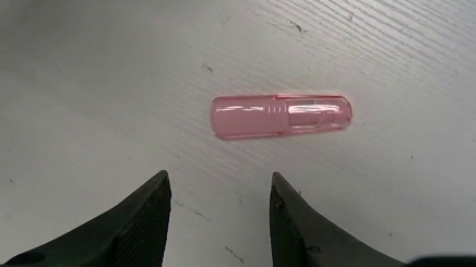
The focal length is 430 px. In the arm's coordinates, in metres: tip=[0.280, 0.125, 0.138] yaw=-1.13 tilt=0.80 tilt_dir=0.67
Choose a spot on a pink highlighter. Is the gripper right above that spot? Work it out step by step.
Pink highlighter: at (260, 116)
Spot straight below the gripper: (272, 138)
Error right in the image ≈ -0.006 m
Error up in the image ≈ 0.015 m
Image right, in the arm's axes = (cos(yaw), sin(yaw)) = (cos(-1.13), sin(-1.13)) = (0.427, -0.904)
Image up, in the arm's axes = (-sin(yaw), cos(yaw)) = (0.904, 0.427)
Move = error right × image right + error up × image up = -0.006 × (0.427, -0.904) + 0.015 × (0.904, 0.427) = (0.011, 0.012) m
New position = tip + move = (0.280, 0.125) + (0.011, 0.012) = (0.291, 0.137) m
Distance to move = √(0.011² + 0.012²) = 0.016 m
Lined up (within 0.02 m)? 0.016 < 0.02, so yes
